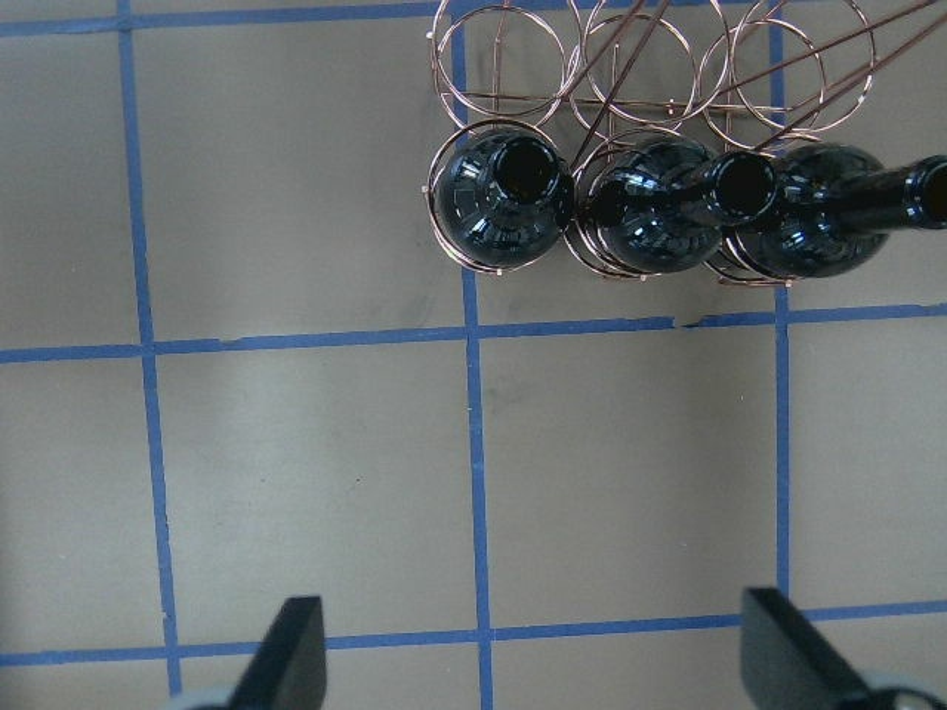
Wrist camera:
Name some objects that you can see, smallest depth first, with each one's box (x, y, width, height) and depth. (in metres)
dark glass bottle: [437, 127, 137, 144]; 0.262 m
dark glass bottle: [580, 136, 197, 138]; 0.324 m
dark glass bottle: [731, 143, 216, 137]; 0.327 m

